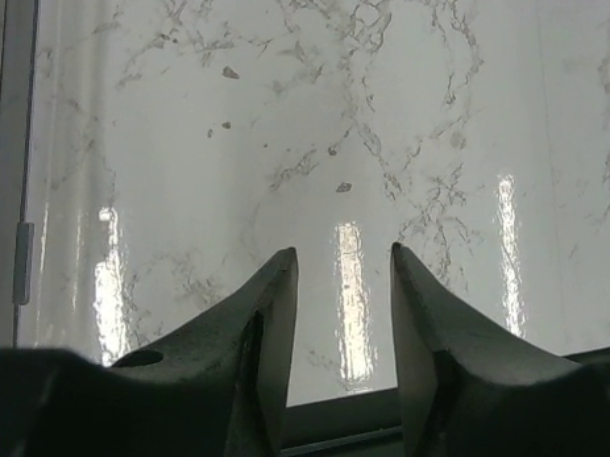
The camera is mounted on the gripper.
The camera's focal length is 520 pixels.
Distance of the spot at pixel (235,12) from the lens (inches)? Close to 12.9 inches.
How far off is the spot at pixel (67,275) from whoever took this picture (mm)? Around 312 millimetres.
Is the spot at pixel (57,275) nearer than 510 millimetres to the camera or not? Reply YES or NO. YES
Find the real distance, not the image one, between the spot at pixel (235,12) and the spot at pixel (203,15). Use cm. The distance is about 2.0 centimetres.
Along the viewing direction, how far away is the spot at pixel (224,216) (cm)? 33.0 centimetres, roughly.
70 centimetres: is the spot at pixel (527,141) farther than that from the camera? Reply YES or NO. NO
